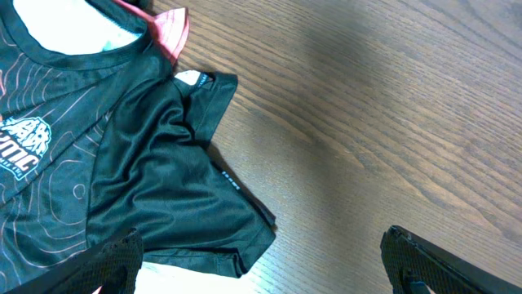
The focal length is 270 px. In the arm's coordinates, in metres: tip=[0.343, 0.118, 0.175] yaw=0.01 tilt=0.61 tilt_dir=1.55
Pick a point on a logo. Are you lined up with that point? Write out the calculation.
Logo: at (26, 131)
Spot straight below the gripper: (257, 207)
Gap right in the picture ≈ -0.234 m
Gap up in the picture ≈ 0.071 m
Picture right, in the arm's axes = (cos(yaw), sin(yaw)) = (cos(0.01), sin(0.01)) = (1.000, 0.010)
Picture up, in the arm's axes = (-sin(yaw), cos(yaw)) = (-0.010, 1.000)
Move = gap right × picture right + gap up × picture up = -0.234 × (1.000, 0.010) + 0.071 × (-0.010, 1.000) = (-0.235, 0.069) m
New position = tip + move = (0.343, 0.118) + (-0.235, 0.069) = (0.108, 0.187) m
Distance to move = √((-0.235)² + 0.069²) = 0.245 m
Lined up (within 0.02 m)? 0.245 ≥ 0.02, so no
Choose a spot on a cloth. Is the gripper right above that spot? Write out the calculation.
Cloth: at (109, 122)
Spot straight below the gripper: (257, 207)
Gap right in the picture ≈ -0.148 m
Gap up in the picture ≈ 0.081 m
Picture right, in the arm's axes = (cos(yaw), sin(yaw)) = (cos(0.01), sin(0.01)) = (1.000, 0.010)
Picture up, in the arm's axes = (-sin(yaw), cos(yaw)) = (-0.010, 1.000)
Move = gap right × picture right + gap up × picture up = -0.148 × (1.000, 0.010) + 0.081 × (-0.010, 1.000) = (-0.149, 0.080) m
New position = tip + move = (0.343, 0.118) + (-0.149, 0.080) = (0.194, 0.198) m
Distance to move = √((-0.149)² + 0.080²) = 0.169 m
Lined up (within 0.02 m)? 0.169 ≥ 0.02, so no
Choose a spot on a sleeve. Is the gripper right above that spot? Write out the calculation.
Sleeve: at (161, 192)
Spot straight below the gripper: (257, 207)
Gap right in the picture ≈ -0.099 m
Gap up in the picture ≈ 0.014 m
Picture right, in the arm's axes = (cos(yaw), sin(yaw)) = (cos(0.01), sin(0.01)) = (1.000, 0.010)
Picture up, in the arm's axes = (-sin(yaw), cos(yaw)) = (-0.010, 1.000)
Move = gap right × picture right + gap up × picture up = -0.099 × (1.000, 0.010) + 0.014 × (-0.010, 1.000) = (-0.099, 0.013) m
New position = tip + move = (0.343, 0.118) + (-0.099, 0.013) = (0.244, 0.131) m
Distance to move = √((-0.099)² + 0.013²) = 0.100 m
Lined up (within 0.02 m)? 0.100 ≥ 0.02, so no
